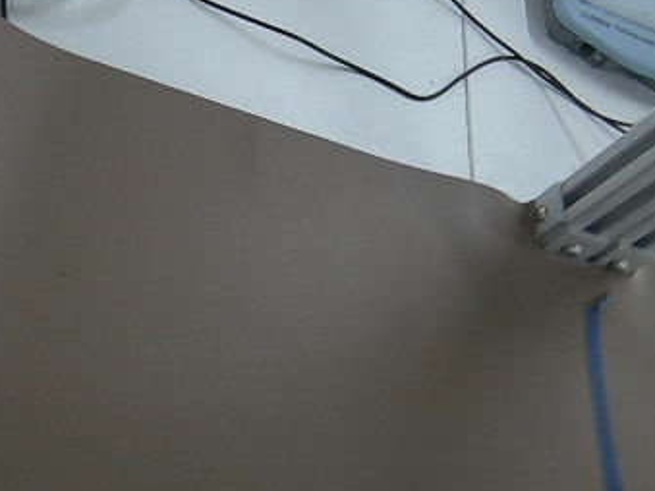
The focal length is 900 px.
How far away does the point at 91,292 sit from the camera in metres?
0.371

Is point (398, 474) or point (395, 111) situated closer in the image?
point (398, 474)

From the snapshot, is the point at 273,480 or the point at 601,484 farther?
the point at 601,484

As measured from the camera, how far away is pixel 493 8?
772mm

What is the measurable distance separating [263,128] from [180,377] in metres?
0.145

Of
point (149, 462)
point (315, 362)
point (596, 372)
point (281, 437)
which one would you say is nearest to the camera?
point (149, 462)

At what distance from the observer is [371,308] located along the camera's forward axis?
0.434 m

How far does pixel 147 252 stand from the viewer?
392 mm

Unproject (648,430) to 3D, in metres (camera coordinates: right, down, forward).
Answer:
(0.168, 0.097, 0.481)

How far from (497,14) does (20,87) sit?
1.577 ft

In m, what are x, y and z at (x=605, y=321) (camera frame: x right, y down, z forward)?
(0.152, 0.042, 0.504)

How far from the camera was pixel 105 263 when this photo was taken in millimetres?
380

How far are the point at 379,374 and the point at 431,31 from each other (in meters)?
0.385

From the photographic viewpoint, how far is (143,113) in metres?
0.426

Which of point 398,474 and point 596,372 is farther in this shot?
point 596,372

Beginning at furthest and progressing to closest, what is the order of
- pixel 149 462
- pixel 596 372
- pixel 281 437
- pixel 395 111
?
pixel 395 111
pixel 596 372
pixel 281 437
pixel 149 462

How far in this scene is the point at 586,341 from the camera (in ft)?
1.607

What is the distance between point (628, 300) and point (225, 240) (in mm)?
244

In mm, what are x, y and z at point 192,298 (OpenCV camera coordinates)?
(-59, 23, 392)

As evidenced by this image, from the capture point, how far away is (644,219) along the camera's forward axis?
1.565ft

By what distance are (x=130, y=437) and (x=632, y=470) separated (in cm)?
26.0

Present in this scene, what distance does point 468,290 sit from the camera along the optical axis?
0.468 m

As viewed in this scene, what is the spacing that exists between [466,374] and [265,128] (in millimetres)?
158
